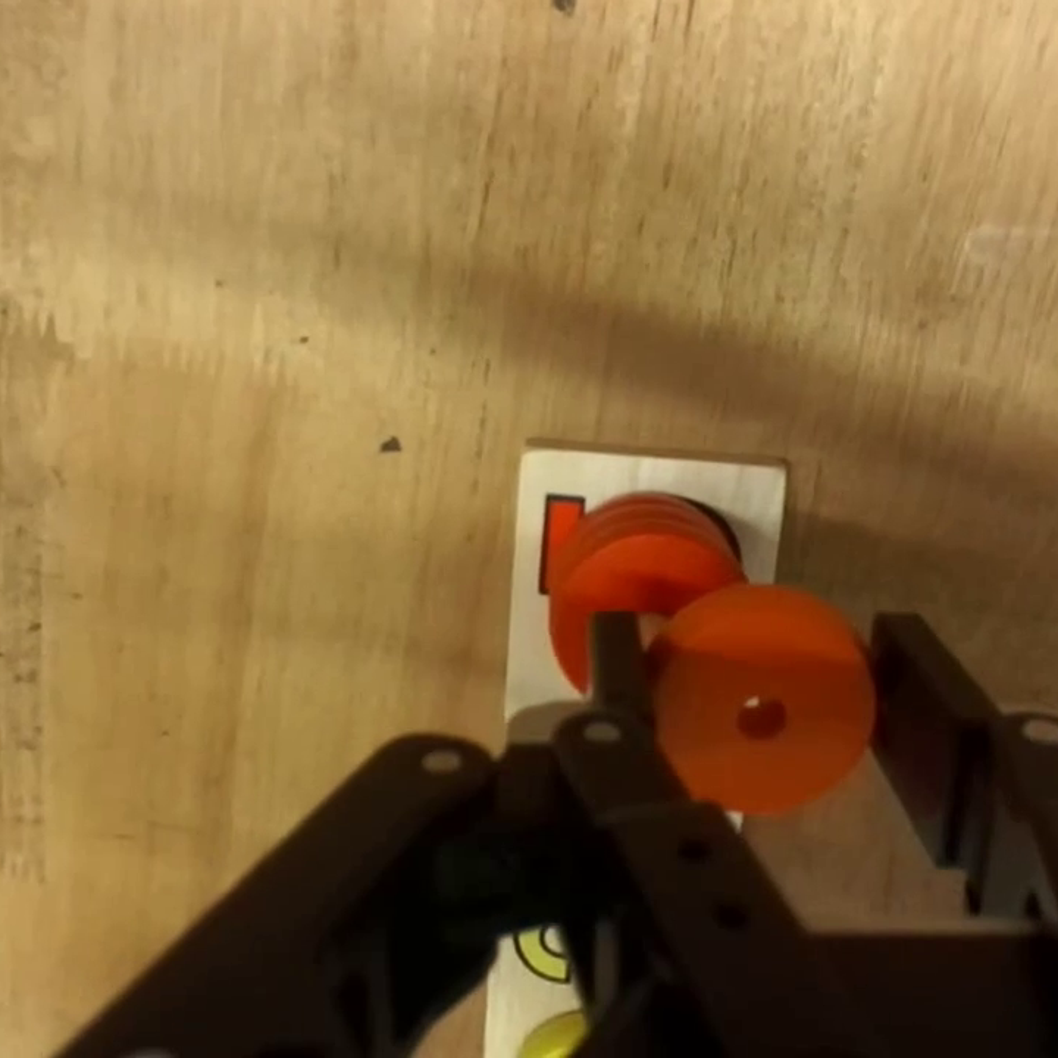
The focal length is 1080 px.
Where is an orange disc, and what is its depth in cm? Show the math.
Pixel: (758, 659)
Opposite edges: (751, 584), (776, 811)
Size in the image = √((776 − 751)² + (811 − 584)²) = 228 px
Actual size ≈ 3.4 cm
Distance = focal length × actual size ÷ size in the image = 1080 × 3.4 ÷ 228 = 16.1 cm
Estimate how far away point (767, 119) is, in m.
0.208
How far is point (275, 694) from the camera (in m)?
0.243
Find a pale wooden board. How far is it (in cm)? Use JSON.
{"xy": [595, 475], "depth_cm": 22.4}
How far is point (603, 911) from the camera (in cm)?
10.3
